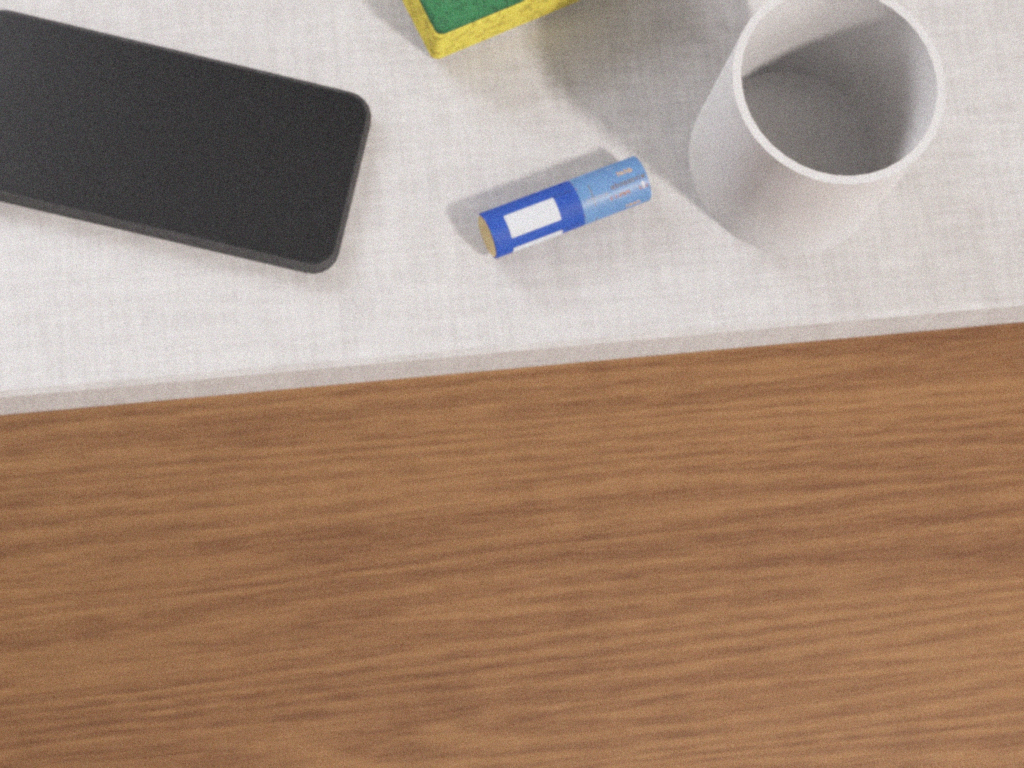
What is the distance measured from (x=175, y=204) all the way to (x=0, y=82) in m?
0.08

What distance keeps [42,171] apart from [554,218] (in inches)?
7.53

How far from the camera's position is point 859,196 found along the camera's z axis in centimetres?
73.6

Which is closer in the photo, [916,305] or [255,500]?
[916,305]

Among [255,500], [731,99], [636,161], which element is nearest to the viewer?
[731,99]

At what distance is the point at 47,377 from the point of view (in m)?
0.75

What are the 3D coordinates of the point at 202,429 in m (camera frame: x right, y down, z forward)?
(-0.253, 0.037, 1.681)

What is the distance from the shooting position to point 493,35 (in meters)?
0.80

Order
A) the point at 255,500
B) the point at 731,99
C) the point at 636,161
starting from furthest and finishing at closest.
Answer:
the point at 255,500 → the point at 636,161 → the point at 731,99

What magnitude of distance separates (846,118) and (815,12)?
0.06m

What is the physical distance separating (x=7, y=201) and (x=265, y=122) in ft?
0.33

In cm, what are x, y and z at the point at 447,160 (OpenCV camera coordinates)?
(-2.5, -8.6, 79.1)

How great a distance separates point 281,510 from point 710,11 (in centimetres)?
92.8

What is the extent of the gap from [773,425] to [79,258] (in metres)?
1.05

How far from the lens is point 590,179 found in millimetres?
777

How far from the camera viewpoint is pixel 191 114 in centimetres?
77.5

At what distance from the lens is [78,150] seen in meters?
0.77

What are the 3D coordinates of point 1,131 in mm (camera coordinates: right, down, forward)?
(-190, -94, 765)

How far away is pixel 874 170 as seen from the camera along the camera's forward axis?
2.642 ft

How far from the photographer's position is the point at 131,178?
0.77 m

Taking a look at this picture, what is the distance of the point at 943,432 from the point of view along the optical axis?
175.3 centimetres

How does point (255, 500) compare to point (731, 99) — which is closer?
point (731, 99)

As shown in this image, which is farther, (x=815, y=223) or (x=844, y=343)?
(x=844, y=343)
